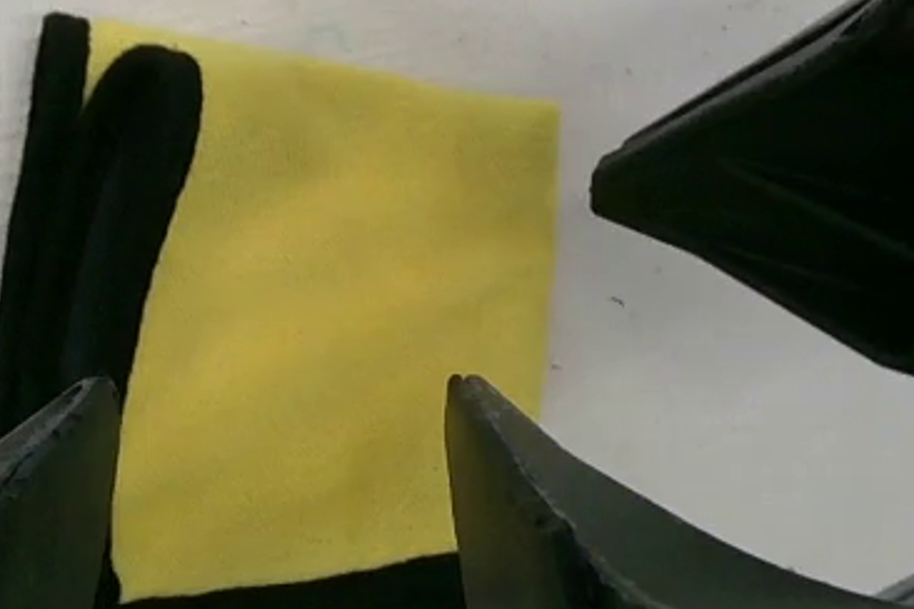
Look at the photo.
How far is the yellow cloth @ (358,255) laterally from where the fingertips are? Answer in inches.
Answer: Right 0.6 inches
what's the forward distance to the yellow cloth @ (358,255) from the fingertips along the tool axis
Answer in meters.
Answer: About 0.103 meters
